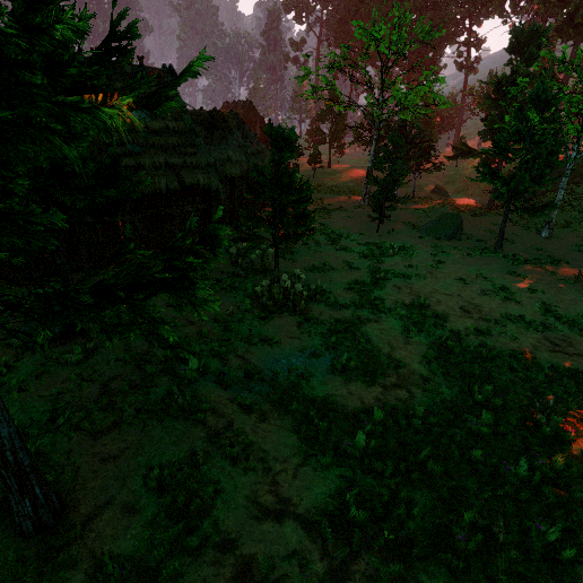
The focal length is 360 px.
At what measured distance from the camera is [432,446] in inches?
298

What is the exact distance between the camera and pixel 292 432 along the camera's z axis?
7.34 metres

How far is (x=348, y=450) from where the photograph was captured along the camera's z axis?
6748 millimetres

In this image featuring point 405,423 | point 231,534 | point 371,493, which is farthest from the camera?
point 405,423

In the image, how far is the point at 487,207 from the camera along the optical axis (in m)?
32.4

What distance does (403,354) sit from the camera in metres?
10.8

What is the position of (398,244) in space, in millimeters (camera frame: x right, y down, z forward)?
(6532, -2847, 21894)

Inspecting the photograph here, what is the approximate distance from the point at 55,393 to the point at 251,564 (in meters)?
5.55

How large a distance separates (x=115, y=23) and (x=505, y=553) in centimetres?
860

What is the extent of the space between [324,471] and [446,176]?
44.0 m

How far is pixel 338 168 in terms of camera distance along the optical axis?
45.7 metres

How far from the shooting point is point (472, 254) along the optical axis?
67.4 feet

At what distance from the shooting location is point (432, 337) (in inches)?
464

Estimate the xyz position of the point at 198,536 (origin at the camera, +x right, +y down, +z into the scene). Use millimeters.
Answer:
(-1306, 3450, 5053)

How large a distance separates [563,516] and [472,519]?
1.59m

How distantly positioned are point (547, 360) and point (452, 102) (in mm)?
65175

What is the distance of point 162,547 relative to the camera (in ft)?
15.9

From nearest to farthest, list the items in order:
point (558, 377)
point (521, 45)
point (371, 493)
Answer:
point (371, 493) < point (558, 377) < point (521, 45)

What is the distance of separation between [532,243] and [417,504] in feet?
76.8

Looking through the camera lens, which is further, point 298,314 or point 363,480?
point 298,314

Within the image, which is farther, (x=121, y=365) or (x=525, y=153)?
(x=525, y=153)

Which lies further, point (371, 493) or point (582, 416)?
point (582, 416)

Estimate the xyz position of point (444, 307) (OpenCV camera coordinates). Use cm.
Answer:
(602, 64, 1398)
